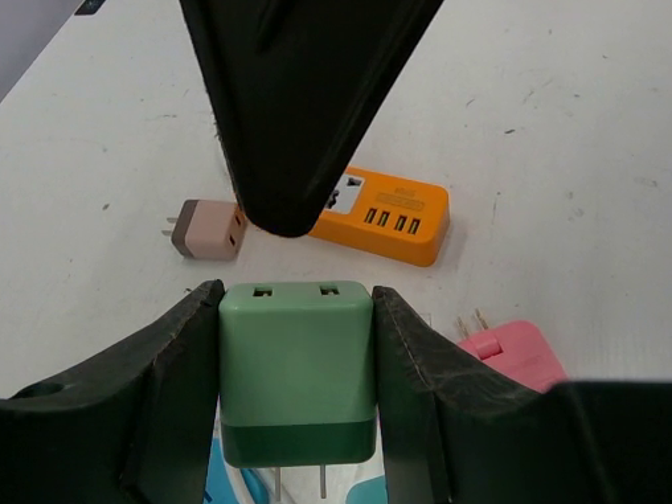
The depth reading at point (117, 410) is 69 mm.
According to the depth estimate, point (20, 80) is 587 mm from the camera.
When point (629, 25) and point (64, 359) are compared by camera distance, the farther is point (629, 25).
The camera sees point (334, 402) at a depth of 132 mm.
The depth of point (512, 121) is 418 mm.
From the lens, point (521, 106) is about 424 mm away.
